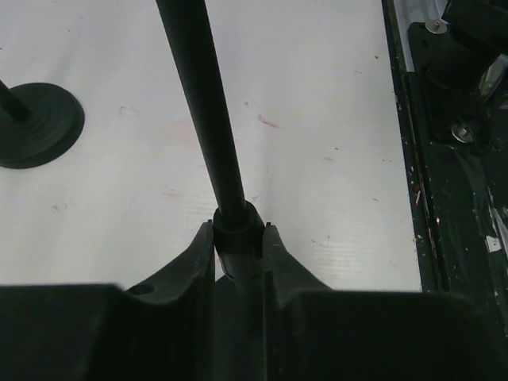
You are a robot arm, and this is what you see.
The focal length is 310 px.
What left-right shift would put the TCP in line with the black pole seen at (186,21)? Left by 1.0 cm.
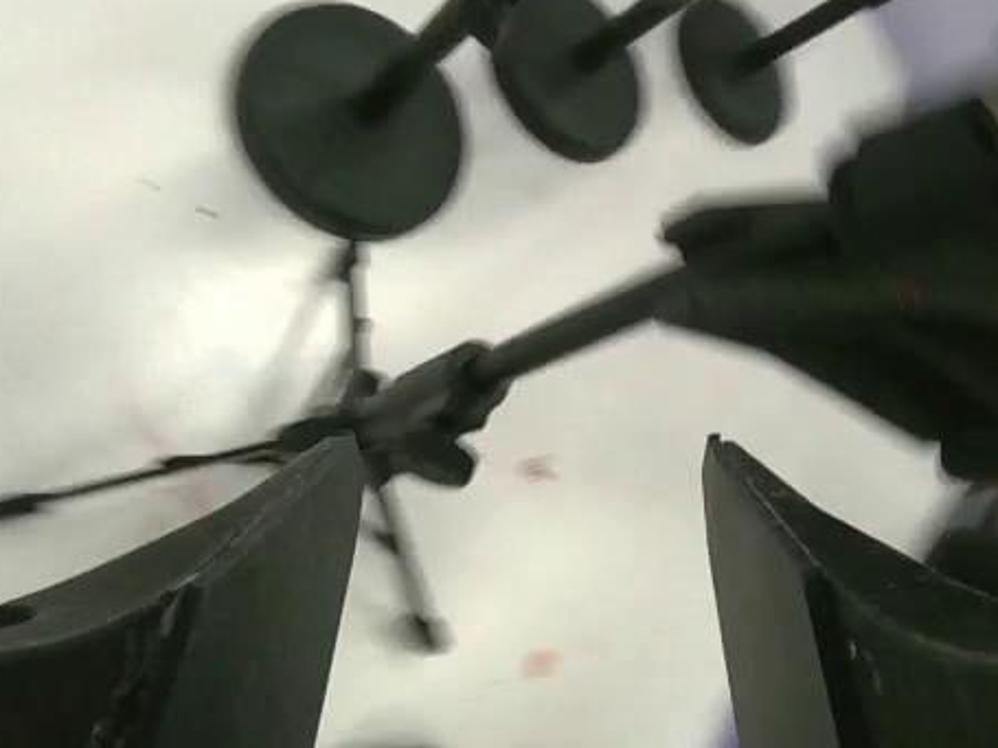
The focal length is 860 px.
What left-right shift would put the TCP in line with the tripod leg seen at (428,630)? Left by 5.4 cm.
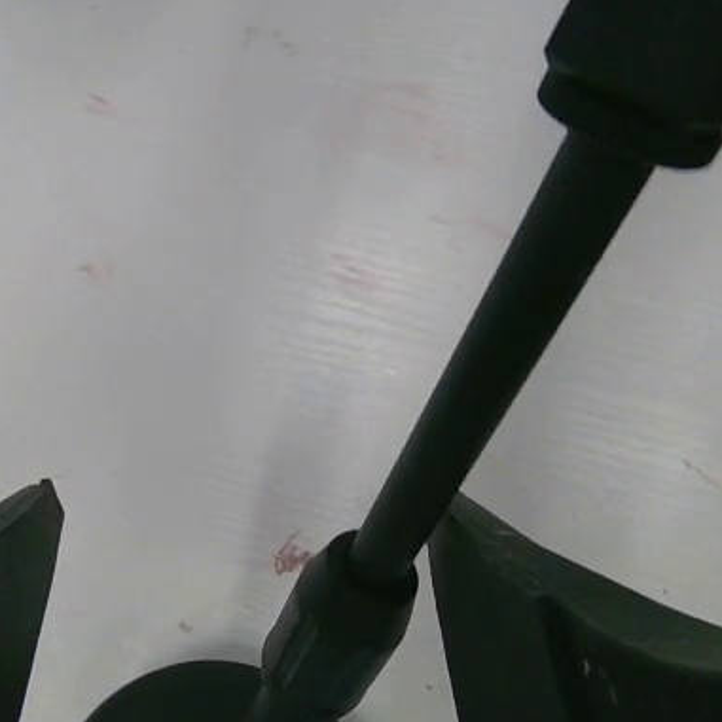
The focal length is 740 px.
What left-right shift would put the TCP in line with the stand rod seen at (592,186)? Right by 4.3 cm.
